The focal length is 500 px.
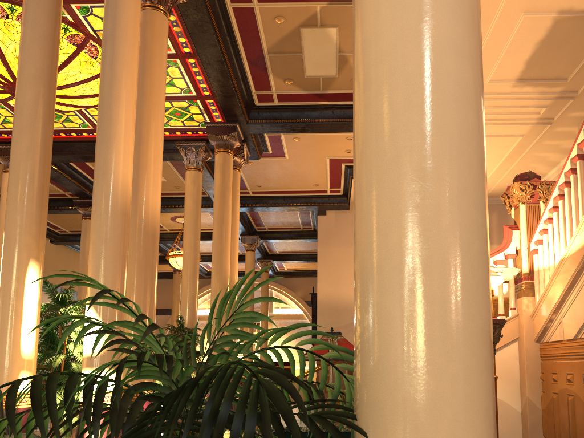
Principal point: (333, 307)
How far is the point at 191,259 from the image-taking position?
10.4 m

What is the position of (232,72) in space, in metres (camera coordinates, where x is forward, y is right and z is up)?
(8.19, -1.68, 3.87)

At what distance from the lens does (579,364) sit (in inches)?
176

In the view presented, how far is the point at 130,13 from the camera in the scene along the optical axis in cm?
500

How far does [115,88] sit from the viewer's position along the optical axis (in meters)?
4.84

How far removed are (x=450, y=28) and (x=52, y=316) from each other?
17.2ft

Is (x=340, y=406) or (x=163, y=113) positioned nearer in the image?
(x=340, y=406)

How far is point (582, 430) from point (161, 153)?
17.5ft

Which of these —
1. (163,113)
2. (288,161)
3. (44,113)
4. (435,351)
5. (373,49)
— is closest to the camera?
(435,351)

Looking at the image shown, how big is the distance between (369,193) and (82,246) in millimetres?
14587

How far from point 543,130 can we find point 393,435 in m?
11.8

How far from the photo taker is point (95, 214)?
4.71 m

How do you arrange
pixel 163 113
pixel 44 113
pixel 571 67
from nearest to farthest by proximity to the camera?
pixel 44 113 → pixel 163 113 → pixel 571 67

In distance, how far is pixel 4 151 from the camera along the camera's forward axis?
10.5 metres

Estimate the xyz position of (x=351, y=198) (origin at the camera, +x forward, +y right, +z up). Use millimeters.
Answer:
(15410, 573, 3393)

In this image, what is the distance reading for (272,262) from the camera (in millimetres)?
22359

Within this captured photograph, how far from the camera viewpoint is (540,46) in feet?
26.8

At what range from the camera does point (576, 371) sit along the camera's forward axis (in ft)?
14.9

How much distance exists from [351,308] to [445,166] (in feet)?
46.7

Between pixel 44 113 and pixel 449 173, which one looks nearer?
pixel 449 173

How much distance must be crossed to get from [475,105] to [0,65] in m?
8.79

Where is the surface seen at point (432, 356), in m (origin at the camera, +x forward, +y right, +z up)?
(1.11, 0.23, -0.11)

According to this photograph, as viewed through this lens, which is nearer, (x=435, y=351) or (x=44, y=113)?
(x=435, y=351)
